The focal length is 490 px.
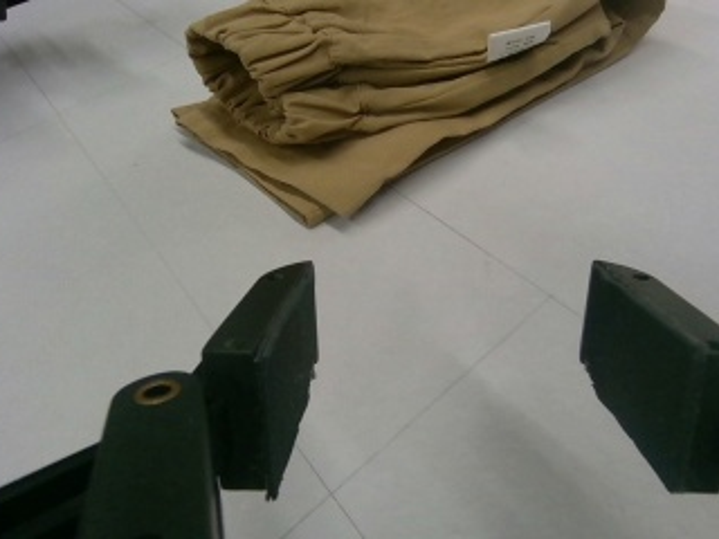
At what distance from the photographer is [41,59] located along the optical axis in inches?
15.41

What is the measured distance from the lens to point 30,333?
0.677 ft

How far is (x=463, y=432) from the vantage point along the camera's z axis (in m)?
0.140

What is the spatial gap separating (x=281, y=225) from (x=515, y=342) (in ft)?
0.364

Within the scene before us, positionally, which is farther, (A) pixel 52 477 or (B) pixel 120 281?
(B) pixel 120 281

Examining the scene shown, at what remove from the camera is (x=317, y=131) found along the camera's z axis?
0.702ft

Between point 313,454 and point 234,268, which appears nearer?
point 313,454

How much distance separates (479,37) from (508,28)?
14mm

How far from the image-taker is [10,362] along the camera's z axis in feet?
0.652

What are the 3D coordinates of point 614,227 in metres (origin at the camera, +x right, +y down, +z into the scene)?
(0.095, -0.015, 0.173)

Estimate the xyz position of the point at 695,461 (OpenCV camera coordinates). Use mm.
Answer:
(49, 28, 67)

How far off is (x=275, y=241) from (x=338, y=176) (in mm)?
38

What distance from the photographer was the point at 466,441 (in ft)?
0.454

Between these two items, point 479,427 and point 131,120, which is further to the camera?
point 131,120

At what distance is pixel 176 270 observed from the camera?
0.211 m

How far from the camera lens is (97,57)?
37.4 centimetres

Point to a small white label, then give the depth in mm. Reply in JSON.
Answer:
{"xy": [517, 41], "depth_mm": 206}

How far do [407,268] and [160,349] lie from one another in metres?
0.095
